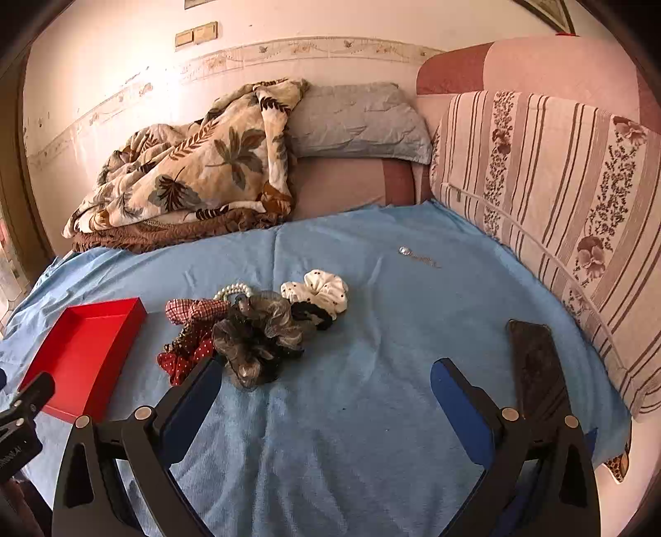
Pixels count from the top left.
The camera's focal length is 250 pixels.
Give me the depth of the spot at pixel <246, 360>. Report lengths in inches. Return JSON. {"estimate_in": 9.4}
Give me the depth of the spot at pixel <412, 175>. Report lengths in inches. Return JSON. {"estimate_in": 25.7}
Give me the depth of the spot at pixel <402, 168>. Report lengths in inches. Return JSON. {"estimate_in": 24.9}
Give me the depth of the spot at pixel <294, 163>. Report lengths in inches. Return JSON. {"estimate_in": 21.1}
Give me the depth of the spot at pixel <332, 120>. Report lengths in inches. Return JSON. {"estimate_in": 21.1}
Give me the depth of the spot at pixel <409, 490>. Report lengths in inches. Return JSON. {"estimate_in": 6.0}
